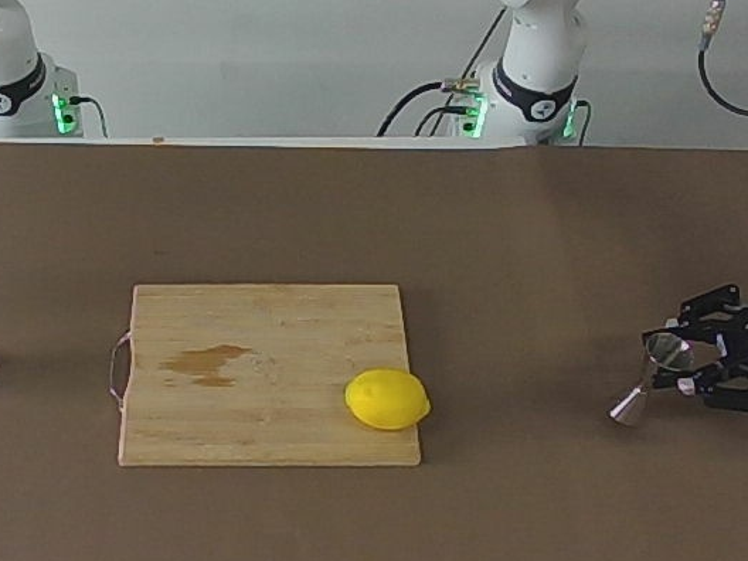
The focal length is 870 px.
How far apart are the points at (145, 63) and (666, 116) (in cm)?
122.1
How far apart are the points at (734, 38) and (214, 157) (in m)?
1.302
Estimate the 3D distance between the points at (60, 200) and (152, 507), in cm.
47.1
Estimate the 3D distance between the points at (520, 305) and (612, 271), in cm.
13.7
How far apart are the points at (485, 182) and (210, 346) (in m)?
0.475
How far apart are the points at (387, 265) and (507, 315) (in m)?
0.163
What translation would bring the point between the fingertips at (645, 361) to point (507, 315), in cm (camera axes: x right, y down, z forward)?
-9.5, -4.7, 16.8
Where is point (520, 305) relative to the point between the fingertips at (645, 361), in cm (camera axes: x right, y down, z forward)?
-7.6, -6.0, 17.8
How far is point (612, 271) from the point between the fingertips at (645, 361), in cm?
23.5
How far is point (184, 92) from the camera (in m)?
1.964
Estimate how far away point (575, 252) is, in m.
1.133
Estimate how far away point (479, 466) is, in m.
0.960
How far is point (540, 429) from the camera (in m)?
0.988
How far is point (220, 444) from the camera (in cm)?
95.1
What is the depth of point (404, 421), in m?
0.936
